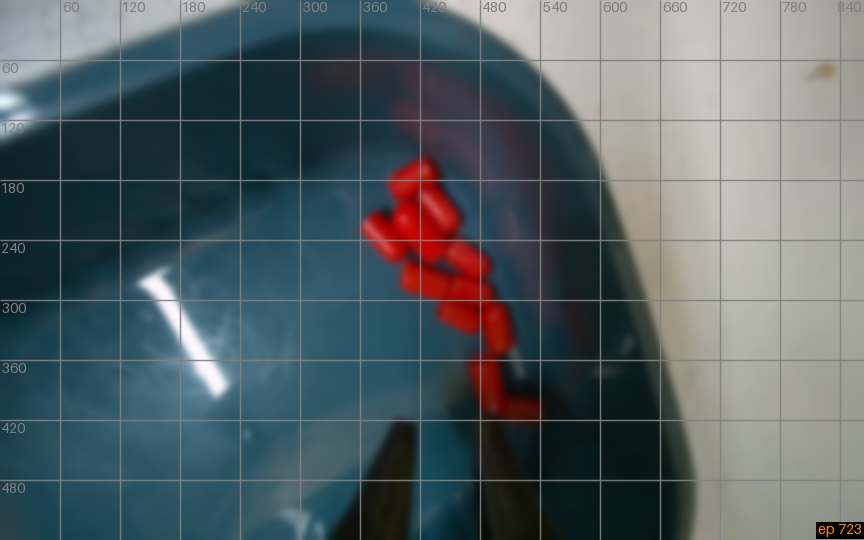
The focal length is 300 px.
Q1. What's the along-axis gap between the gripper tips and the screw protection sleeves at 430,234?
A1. Close to 0.043 m.

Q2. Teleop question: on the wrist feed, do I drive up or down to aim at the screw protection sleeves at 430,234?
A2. Up in the wrist-cam view.

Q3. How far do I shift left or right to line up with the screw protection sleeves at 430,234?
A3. From here, 0.003 m left.

